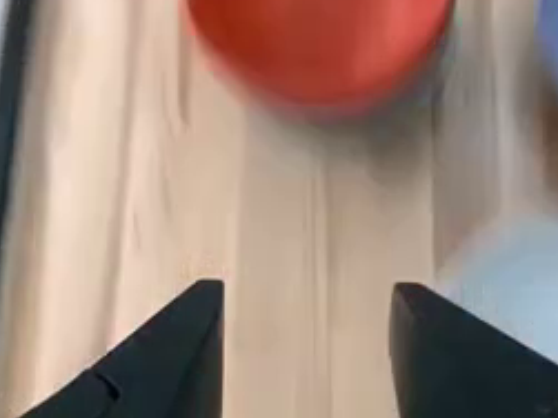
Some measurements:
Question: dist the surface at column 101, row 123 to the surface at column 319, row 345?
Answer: 0.242 metres.

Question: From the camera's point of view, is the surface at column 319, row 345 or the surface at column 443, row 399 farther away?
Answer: The surface at column 319, row 345.

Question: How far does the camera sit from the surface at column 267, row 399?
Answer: 0.484 metres.

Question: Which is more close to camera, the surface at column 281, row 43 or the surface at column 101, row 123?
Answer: The surface at column 281, row 43.

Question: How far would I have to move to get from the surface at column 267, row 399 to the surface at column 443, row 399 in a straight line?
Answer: 0.414 metres.

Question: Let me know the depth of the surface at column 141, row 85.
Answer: 0.561 metres.

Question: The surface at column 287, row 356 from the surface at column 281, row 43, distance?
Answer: 0.207 metres.

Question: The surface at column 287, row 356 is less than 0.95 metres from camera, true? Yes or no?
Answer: Yes.

